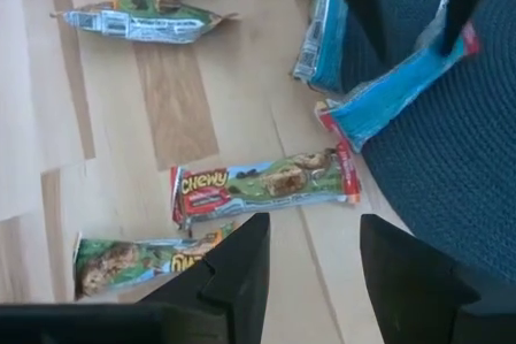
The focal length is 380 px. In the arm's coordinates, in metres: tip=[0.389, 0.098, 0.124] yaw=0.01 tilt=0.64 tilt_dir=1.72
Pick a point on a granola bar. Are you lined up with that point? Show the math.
Granola bar: at (262, 185)
Spot straight below the gripper: (318, 250)
Error right in the image ≈ -0.035 m
Error up in the image ≈ 0.039 m
Image right, in the arm's axes = (cos(yaw), sin(yaw)) = (cos(0.01), sin(0.01)) = (1.000, 0.010)
Image up, in the arm's axes = (-sin(yaw), cos(yaw)) = (-0.010, 1.000)
Move = error right * image right + error up * image up = -0.035 * (1.000, 0.010) + 0.039 * (-0.010, 1.000) = (-0.035, 0.039) m
Goal = tip + move = (0.389, 0.098) + (-0.035, 0.039) = (0.354, 0.137) m
Length of the move = sqrt((-0.035)^2 + 0.039^2) = 0.052 m
Lined up (within 0.02 m)? 0.052 >= 0.02, so no
